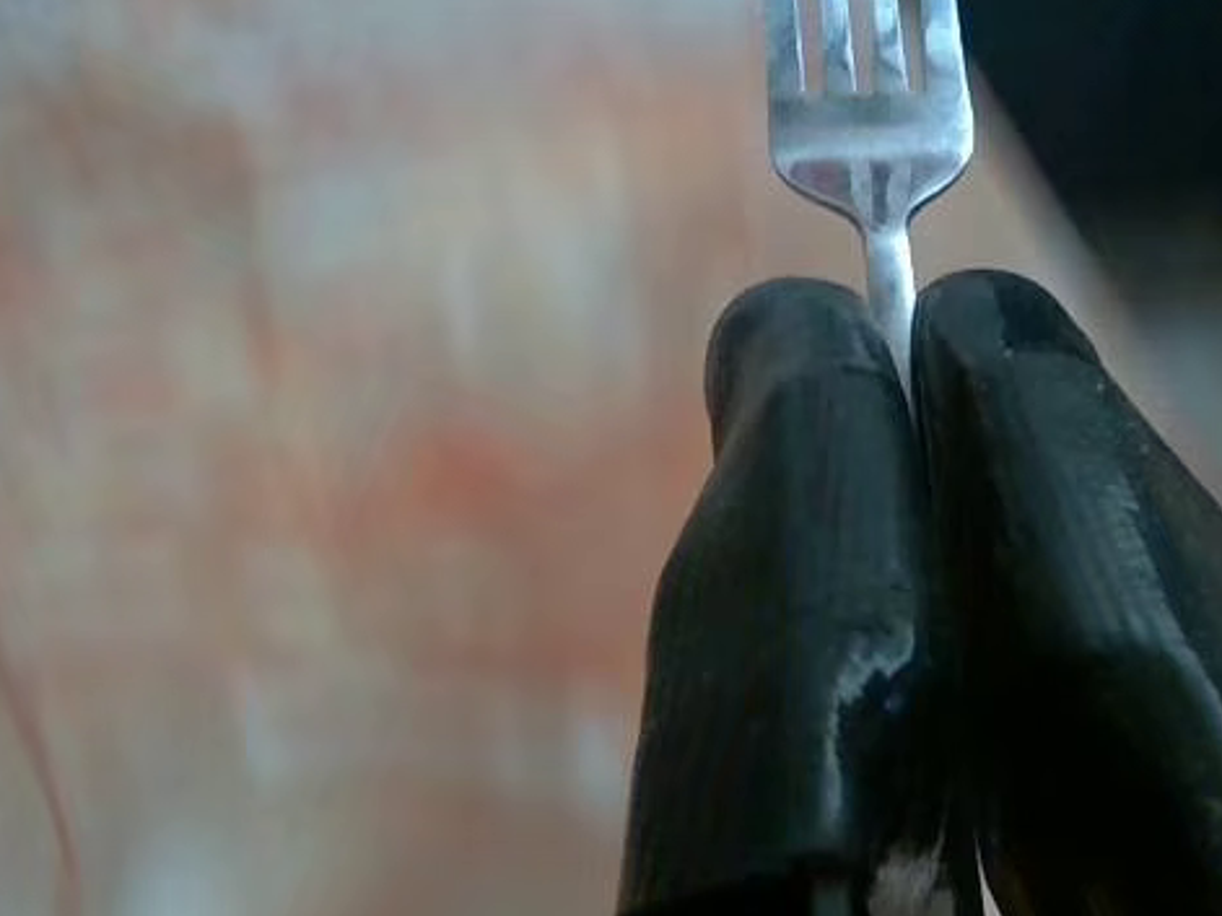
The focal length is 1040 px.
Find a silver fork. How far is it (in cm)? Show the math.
Pixel: (875, 156)
Edge pixels: (768, 108), (968, 100)
Size in pixels = √((968 − 768)² + (108 − 100)²) = 200 px
True size ≈ 2.3 cm
Distance from the camera = focal length × true size / size in pixels = 1040 × 2.3 / 200 = 12.0 cm
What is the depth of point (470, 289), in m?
0.309
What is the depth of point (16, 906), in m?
0.167
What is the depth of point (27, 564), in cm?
22.5
